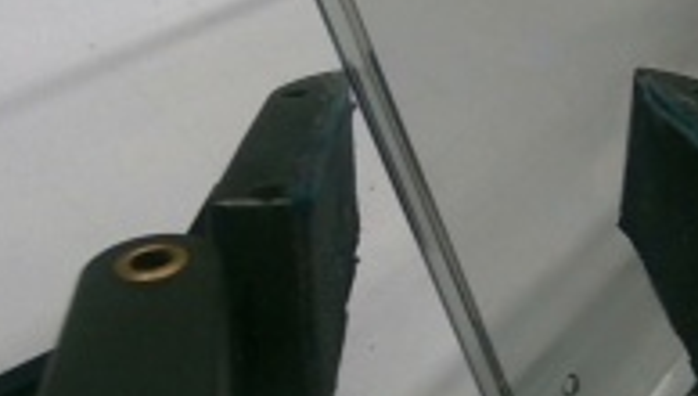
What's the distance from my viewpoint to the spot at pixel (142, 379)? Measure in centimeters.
6.2 cm
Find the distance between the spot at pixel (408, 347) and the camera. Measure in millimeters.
163 mm
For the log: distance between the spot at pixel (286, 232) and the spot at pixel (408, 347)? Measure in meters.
0.093 m
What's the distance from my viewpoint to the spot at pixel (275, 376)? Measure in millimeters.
81 mm
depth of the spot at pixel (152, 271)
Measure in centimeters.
7.5 cm
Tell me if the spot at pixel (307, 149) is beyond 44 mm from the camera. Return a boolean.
True
